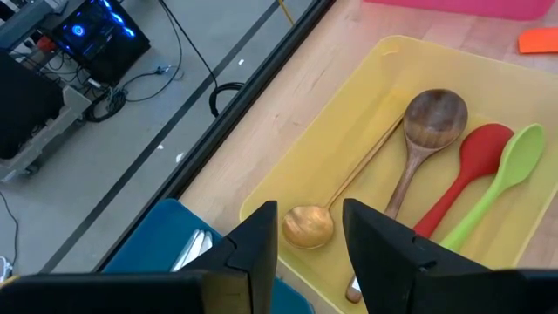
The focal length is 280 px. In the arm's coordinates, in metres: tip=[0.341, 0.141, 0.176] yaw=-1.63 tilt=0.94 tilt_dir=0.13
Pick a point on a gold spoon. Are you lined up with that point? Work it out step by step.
Gold spoon: pixel (310, 228)
Going straight down, the gripper lands at: (342, 284)
Gap right in the picture ≈ -0.023 m
Gap up in the picture ≈ 0.048 m
Picture right, in the arm's axes = (cos(yaw), sin(yaw)) = (cos(-1.63), sin(-1.63)) = (-0.059, -0.998)
Picture up, in the arm's axes = (-sin(yaw), cos(yaw)) = (0.998, -0.059)
Move = gap right × picture right + gap up × picture up = -0.023 × (-0.059, -0.998) + 0.048 × (0.998, -0.059) = (0.049, 0.020) m
Goal = tip + move = (0.341, 0.141) + (0.049, 0.020) = (0.390, 0.161) m
Distance to move = √(0.049² + 0.020²) = 0.053 m
Lined up (within 0.02 m)? 0.053 ≥ 0.02, so no
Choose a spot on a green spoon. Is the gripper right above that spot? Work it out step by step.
Green spoon: pixel (511, 166)
Going straight down, the gripper lands at: (342, 284)
Gap right in the picture ≈ 0.159 m
Gap up in the picture ≈ 0.086 m
Picture right, in the arm's axes = (cos(yaw), sin(yaw)) = (cos(-1.63), sin(-1.63)) = (-0.059, -0.998)
Picture up, in the arm's axes = (-sin(yaw), cos(yaw)) = (0.998, -0.059)
Move = gap right × picture right + gap up × picture up = 0.159 × (-0.059, -0.998) + 0.086 × (0.998, -0.059) = (0.076, -0.164) m
Goal = tip + move = (0.341, 0.141) + (0.076, -0.164) = (0.417, -0.023) m
Distance to move = √(0.076² + (-0.164)²) = 0.181 m
Lined up (within 0.02 m)? 0.181 ≥ 0.02, so no
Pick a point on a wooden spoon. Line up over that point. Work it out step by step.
Wooden spoon: pixel (428, 131)
Going straight down, the gripper lands at: (342, 284)
Gap right in the picture ≈ 0.103 m
Gap up in the picture ≈ 0.133 m
Picture right, in the arm's axes = (cos(yaw), sin(yaw)) = (cos(-1.63), sin(-1.63)) = (-0.059, -0.998)
Picture up, in the arm's axes = (-sin(yaw), cos(yaw)) = (0.998, -0.059)
Move = gap right × picture right + gap up × picture up = 0.103 × (-0.059, -0.998) + 0.133 × (0.998, -0.059) = (0.127, -0.111) m
Goal = tip + move = (0.341, 0.141) + (0.127, -0.111) = (0.468, 0.030) m
Distance to move = √(0.127² + (-0.111)²) = 0.169 m
Lined up before the move (within 0.02 m)? 0.169 ≥ 0.02, so no
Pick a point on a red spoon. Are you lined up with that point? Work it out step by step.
Red spoon: pixel (472, 161)
Going straight down, the gripper lands at: (342, 284)
Gap right in the picture ≈ 0.131 m
Gap up in the picture ≈ 0.094 m
Picture right, in the arm's axes = (cos(yaw), sin(yaw)) = (cos(-1.63), sin(-1.63)) = (-0.059, -0.998)
Picture up, in the arm's axes = (-sin(yaw), cos(yaw)) = (0.998, -0.059)
Move = gap right × picture right + gap up × picture up = 0.131 × (-0.059, -0.998) + 0.094 × (0.998, -0.059) = (0.086, -0.136) m
Goal = tip + move = (0.341, 0.141) + (0.086, -0.136) = (0.427, 0.005) m
Distance to move = √(0.086² + (-0.136)²) = 0.161 m
Lined up (within 0.02 m)? 0.161 ≥ 0.02, so no
